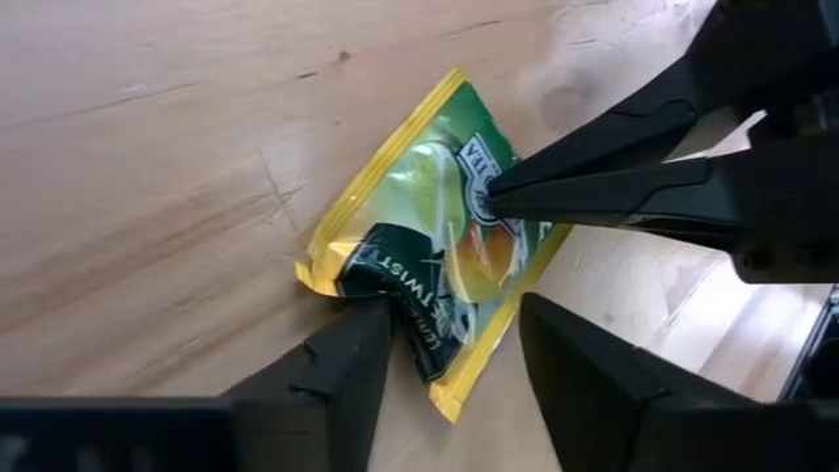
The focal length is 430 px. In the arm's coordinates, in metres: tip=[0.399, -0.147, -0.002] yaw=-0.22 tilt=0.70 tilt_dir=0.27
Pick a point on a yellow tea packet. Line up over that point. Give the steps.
Yellow tea packet: at (400, 205)
Where the gripper would land: (461, 313)
Offset right in the picture ≈ -0.017 m
Offset up in the picture ≈ 0.028 m
Picture right, in the arm's axes = (cos(yaw), sin(yaw)) = (cos(-0.22), sin(-0.22)) = (0.976, -0.218)
Picture up, in the arm's axes = (-sin(yaw), cos(yaw)) = (0.218, 0.976)
Move = offset right × picture right + offset up × picture up = -0.017 × (0.976, -0.218) + 0.028 × (0.218, 0.976) = (-0.010, 0.031) m
New position = tip + move = (0.399, -0.147) + (-0.010, 0.031) = (0.389, -0.116) m
Length of the move = √((-0.010)² + 0.031²) = 0.033 m
Lined up already (within 0.02 m)? 0.033 ≥ 0.02, so no
